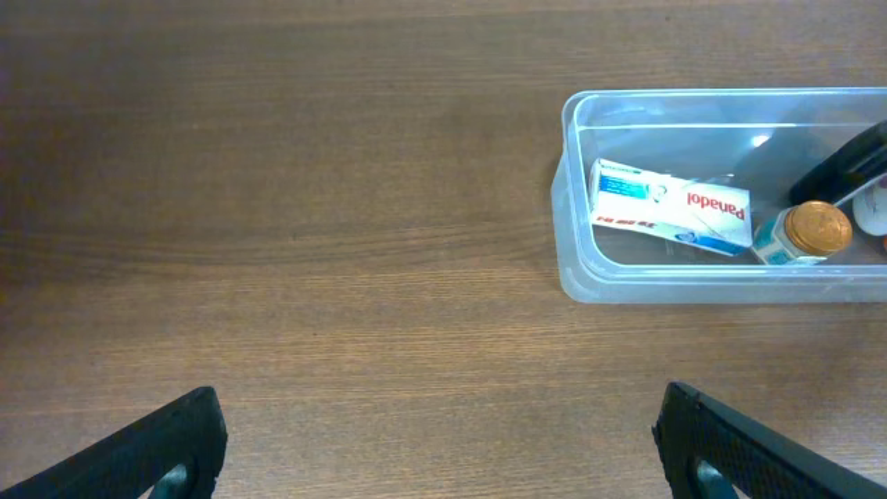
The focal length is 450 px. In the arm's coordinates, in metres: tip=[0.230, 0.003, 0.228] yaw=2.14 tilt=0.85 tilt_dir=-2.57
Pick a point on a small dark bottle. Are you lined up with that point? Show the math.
Small dark bottle: at (854, 165)
Spot straight below the gripper: (445, 429)
Gap right in the image ≈ 0.296 m
Gap up in the image ≈ 0.176 m
Image right, in the arm's axes = (cos(yaw), sin(yaw)) = (cos(2.14), sin(2.14)) = (-0.539, 0.842)
Image up, in the arm's axes = (-sin(yaw), cos(yaw)) = (-0.842, -0.539)
Move = gap right × image right + gap up × image up = 0.296 × (-0.539, 0.842) + 0.176 × (-0.842, -0.539) = (-0.308, 0.154) m
New position = tip + move = (0.230, 0.003) + (-0.308, 0.154) = (-0.078, 0.157) m
Length of the move = √((-0.308)² + 0.154²) = 0.344 m
Lined up (within 0.02 m)? 0.344 ≥ 0.02, so no
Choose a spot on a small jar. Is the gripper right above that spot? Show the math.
Small jar: at (808, 233)
Spot straight below the gripper: (445, 429)
Gap right in the image ≈ 0.256 m
Gap up in the image ≈ 0.128 m
Image right, in the arm's axes = (cos(yaw), sin(yaw)) = (cos(2.14), sin(2.14)) = (-0.539, 0.842)
Image up, in the arm's axes = (-sin(yaw), cos(yaw)) = (-0.842, -0.539)
Move = gap right × image right + gap up × image up = 0.256 × (-0.539, 0.842) + 0.128 × (-0.842, -0.539) = (-0.246, 0.147) m
New position = tip + move = (0.230, 0.003) + (-0.246, 0.147) = (-0.016, 0.150) m
Length of the move = √((-0.246)² + 0.147²) = 0.287 m
Lined up (within 0.02 m)? 0.287 ≥ 0.02, so no
